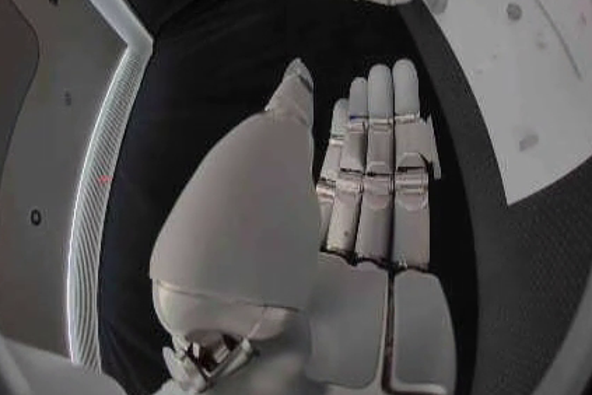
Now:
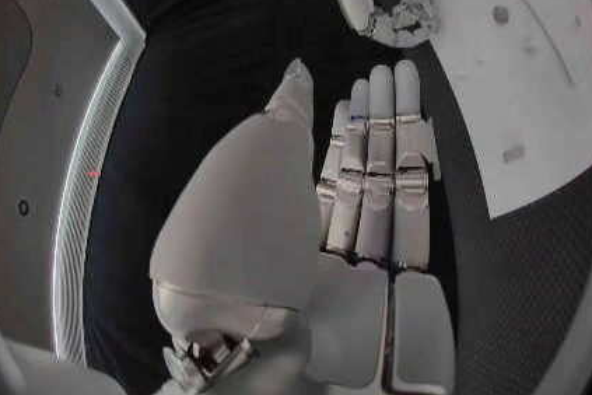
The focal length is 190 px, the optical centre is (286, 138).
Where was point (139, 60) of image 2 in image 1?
[147, 66]
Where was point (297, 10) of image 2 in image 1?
[304, 9]
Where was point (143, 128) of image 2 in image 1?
[153, 133]
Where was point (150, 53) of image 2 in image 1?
[158, 59]
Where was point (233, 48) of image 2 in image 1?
[241, 49]
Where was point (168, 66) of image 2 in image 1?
[177, 71]
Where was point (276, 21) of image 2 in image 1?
[283, 21]
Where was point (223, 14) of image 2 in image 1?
[229, 17]
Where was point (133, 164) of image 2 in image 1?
[145, 169]
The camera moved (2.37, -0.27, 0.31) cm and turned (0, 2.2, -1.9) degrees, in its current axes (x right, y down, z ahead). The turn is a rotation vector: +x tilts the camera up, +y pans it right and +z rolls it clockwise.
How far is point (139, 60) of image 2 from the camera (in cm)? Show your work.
Same point in image 1: (147, 66)
Lens distortion: too large to triangulate
Estimated depth ~ 134.1 cm
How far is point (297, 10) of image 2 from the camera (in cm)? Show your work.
Same point in image 1: (304, 9)
Lens distortion: too large to triangulate
Estimated depth ~ 112.7 cm
